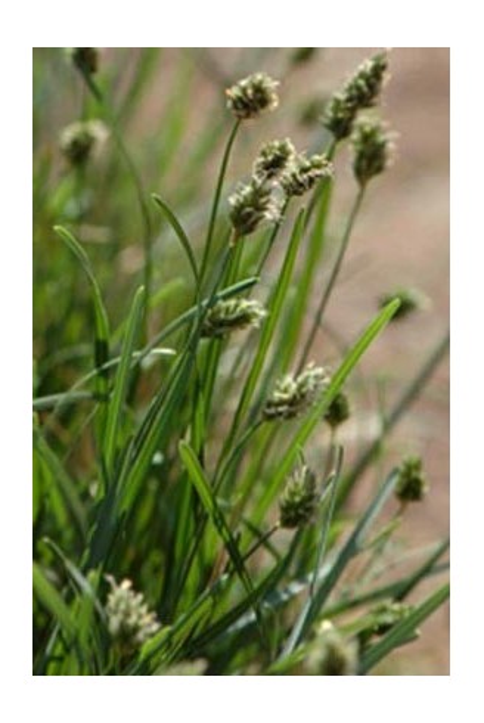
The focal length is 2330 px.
how long the dried flower head located at (356,96) in real life
Options: 2.3 centimetres | 4.4 centimetres

2.3 centimetres

Width across the green grass blade located at (269,328), please.

0.3 centimetres.

Judging by the image, how wide do you think the dried flower head located at (356,96) is?

0.8 centimetres.

